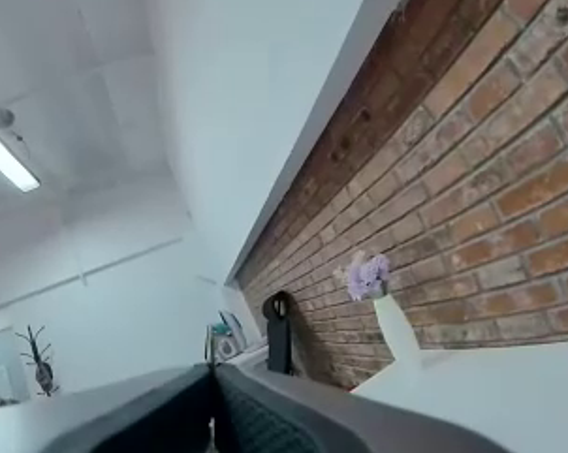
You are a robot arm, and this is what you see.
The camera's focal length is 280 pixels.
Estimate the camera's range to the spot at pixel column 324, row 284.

About 127.7 cm from the camera.

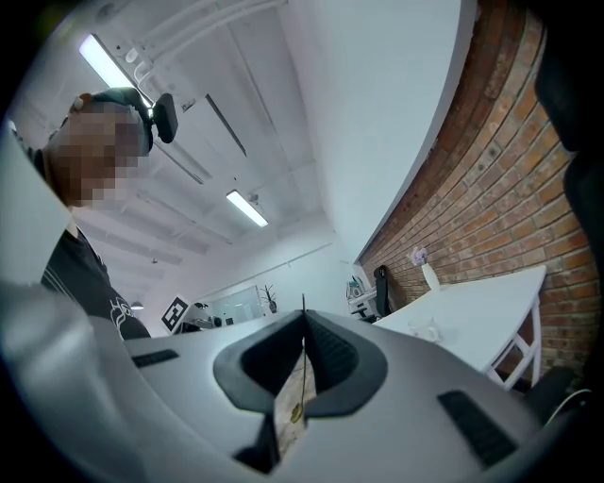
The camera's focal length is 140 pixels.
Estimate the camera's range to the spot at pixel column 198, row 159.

About 150.5 cm from the camera.

